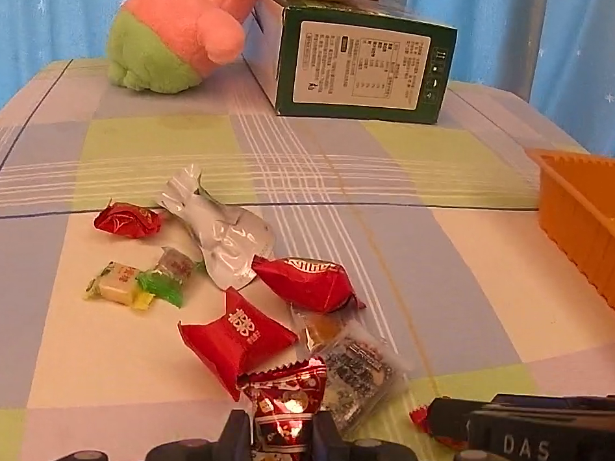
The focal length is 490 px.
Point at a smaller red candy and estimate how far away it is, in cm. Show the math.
Pixel: (308, 284)
Edges: (305, 309), (310, 260)
Span in the image = √((310 − 305)² + (309 − 260)²) = 49 px
Actual span ≈ 2.8 cm
Depth = focal length × actual span / span in the image = 490 × 2.8 / 49 = 28.0 cm
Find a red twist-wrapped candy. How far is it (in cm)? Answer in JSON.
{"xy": [232, 345], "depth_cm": 23.4}
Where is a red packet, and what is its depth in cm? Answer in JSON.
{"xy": [287, 395], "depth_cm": 15.1}
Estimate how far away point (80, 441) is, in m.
0.215
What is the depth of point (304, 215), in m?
0.369
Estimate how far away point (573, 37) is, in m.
0.721
